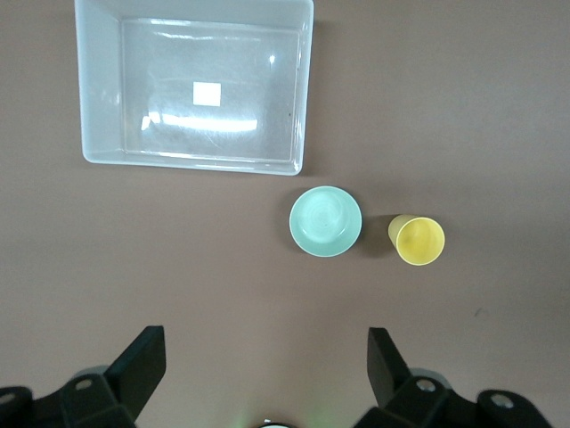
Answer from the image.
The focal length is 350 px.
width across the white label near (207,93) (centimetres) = 4.5
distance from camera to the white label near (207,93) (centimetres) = 57.4
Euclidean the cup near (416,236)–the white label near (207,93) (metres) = 0.437
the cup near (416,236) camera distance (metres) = 0.611
